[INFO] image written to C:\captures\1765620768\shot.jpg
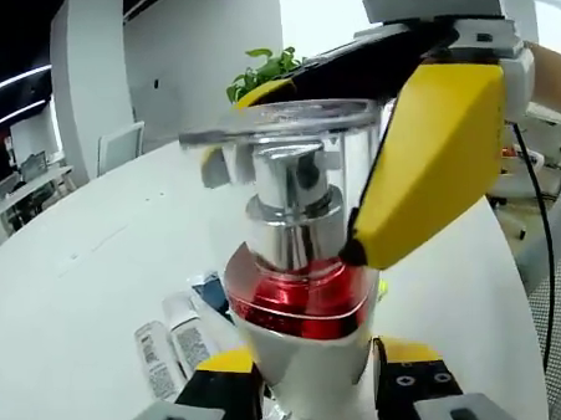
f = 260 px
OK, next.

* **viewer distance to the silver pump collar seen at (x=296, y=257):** 2.2 inches
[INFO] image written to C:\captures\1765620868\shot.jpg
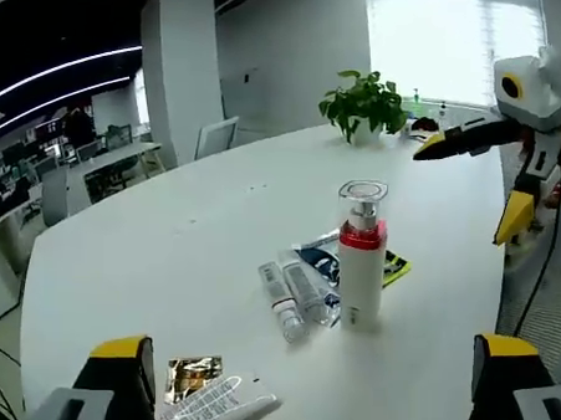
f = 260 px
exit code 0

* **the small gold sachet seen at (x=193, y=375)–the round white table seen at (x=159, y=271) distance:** 9.0 inches
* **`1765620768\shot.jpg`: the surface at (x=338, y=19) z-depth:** 74.5 inches
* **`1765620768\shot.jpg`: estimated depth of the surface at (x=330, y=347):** 2.4 inches
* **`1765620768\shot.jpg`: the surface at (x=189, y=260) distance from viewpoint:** 11.6 inches
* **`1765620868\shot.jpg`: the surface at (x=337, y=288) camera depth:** 12.9 inches
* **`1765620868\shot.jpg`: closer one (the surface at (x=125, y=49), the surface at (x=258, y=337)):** The surface at (x=258, y=337)
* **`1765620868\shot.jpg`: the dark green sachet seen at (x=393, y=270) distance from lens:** 13.4 inches
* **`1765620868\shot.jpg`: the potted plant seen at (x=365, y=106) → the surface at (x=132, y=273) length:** 37.6 inches
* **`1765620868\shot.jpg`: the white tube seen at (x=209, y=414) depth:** 6.9 inches
